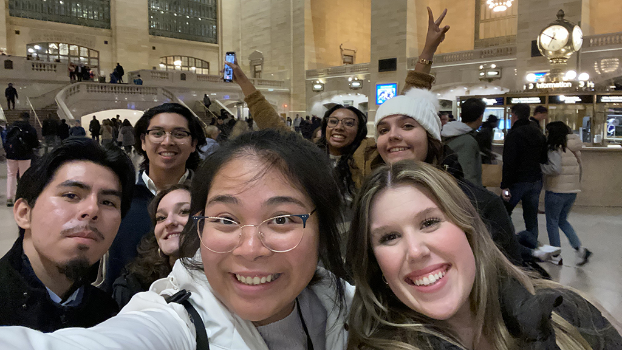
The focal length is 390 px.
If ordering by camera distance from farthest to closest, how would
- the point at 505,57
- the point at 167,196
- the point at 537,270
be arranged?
the point at 505,57
the point at 537,270
the point at 167,196

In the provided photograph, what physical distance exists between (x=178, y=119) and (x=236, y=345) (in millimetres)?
1869

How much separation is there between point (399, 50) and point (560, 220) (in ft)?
51.7

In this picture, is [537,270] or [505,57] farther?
[505,57]

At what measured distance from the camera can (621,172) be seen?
762 cm

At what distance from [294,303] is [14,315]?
2.91 ft

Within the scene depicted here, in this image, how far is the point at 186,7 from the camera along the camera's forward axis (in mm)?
29578

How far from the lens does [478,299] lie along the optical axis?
1401 millimetres

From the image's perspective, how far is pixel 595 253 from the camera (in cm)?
532

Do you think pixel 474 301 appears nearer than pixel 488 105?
Yes

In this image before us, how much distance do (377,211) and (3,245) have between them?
19.9ft

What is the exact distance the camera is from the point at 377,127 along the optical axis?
240 centimetres

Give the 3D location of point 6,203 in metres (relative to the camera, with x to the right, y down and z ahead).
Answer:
(-6.24, 0.58, 8.05)

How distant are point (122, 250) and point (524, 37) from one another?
1665 cm

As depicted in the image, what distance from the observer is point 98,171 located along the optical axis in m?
1.50

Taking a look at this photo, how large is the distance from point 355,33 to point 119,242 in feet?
91.1

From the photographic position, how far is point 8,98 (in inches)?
677

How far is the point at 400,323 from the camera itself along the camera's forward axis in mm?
1358

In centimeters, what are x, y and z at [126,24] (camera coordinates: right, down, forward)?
(-1259, -1023, 2675)

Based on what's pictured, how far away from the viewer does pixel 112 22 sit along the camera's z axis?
26.6 m

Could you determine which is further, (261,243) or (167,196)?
(167,196)

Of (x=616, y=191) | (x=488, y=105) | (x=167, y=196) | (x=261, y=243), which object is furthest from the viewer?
(x=488, y=105)

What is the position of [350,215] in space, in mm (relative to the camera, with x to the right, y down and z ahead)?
(189, 195, 1896)
